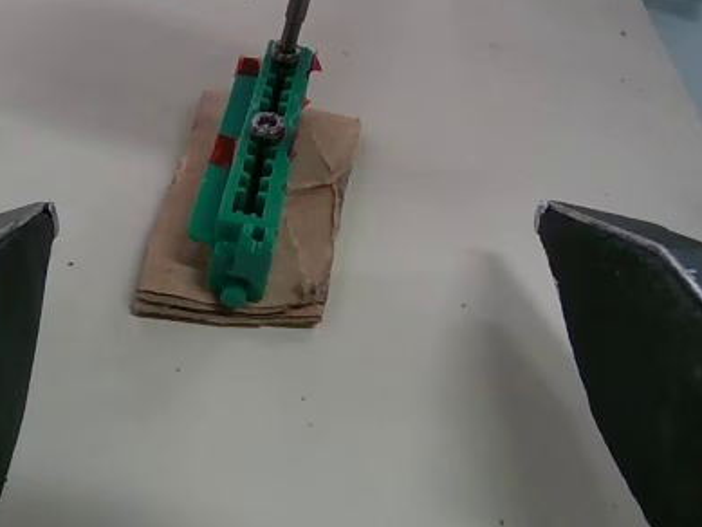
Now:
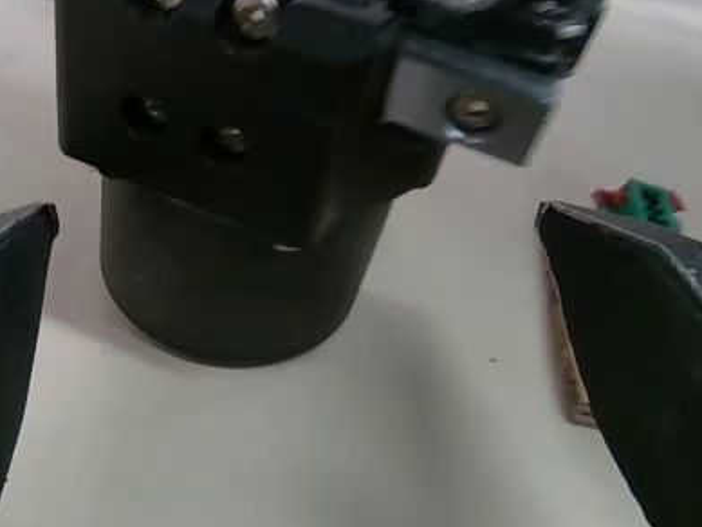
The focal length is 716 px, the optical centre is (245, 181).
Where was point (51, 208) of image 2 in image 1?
on the gripper
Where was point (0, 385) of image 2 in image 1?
on the gripper
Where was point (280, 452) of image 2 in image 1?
out of view
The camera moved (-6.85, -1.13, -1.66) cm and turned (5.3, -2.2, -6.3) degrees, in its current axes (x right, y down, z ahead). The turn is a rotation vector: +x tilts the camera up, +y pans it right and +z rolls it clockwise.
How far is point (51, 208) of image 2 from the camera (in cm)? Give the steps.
Same point in image 1: it moves with the camera, so can't triangulate
Depth: about 10.3 cm
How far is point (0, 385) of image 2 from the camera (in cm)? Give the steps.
Same point in image 1: it moves with the camera, so can't triangulate
Depth: about 7.8 cm
